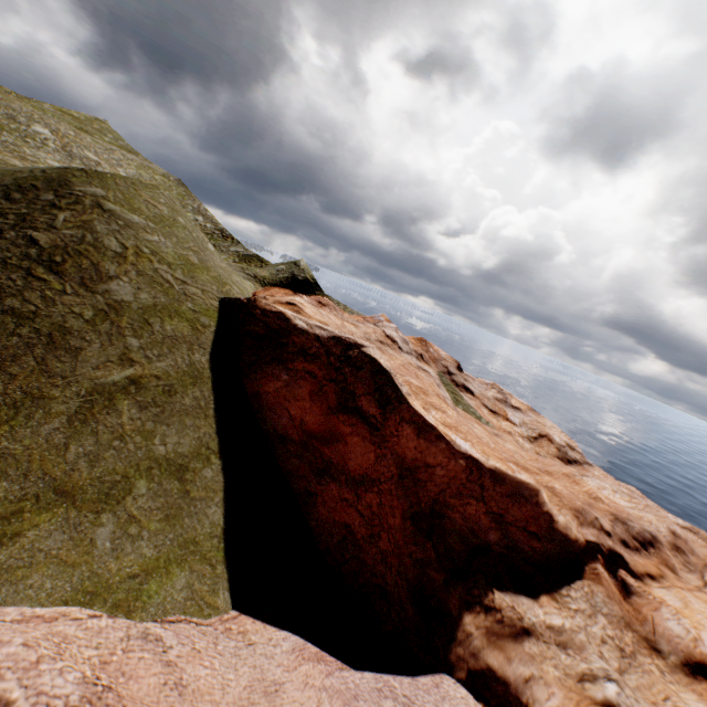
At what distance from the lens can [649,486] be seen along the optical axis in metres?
72.3

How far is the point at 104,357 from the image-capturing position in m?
14.9

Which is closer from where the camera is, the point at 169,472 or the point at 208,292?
the point at 169,472

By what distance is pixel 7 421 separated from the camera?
11.9 m

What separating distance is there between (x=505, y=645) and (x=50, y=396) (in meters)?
20.8

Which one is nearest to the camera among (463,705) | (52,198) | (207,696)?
(207,696)

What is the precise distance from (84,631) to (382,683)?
9757mm

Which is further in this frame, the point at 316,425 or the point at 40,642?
the point at 316,425

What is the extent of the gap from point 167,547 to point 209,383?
24.5 ft

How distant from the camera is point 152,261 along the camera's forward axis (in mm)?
18969

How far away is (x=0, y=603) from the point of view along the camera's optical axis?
30.8 ft

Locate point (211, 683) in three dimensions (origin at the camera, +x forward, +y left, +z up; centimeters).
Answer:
(1030, 414, -961)

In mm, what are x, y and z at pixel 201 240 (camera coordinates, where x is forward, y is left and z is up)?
(24031, 10326, 7698)

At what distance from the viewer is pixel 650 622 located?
18781 mm

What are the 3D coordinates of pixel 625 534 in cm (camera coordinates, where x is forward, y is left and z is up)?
(2292, -1766, -1171)

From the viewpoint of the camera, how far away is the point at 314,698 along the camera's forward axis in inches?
432

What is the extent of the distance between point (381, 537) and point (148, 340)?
14.2 m

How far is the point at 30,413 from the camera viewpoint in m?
12.4

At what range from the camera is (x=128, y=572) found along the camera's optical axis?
38.0ft

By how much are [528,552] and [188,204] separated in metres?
56.7

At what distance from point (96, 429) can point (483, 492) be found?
1773 cm

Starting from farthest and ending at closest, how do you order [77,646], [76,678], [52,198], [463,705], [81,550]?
1. [52,198]
2. [463,705]
3. [81,550]
4. [77,646]
5. [76,678]
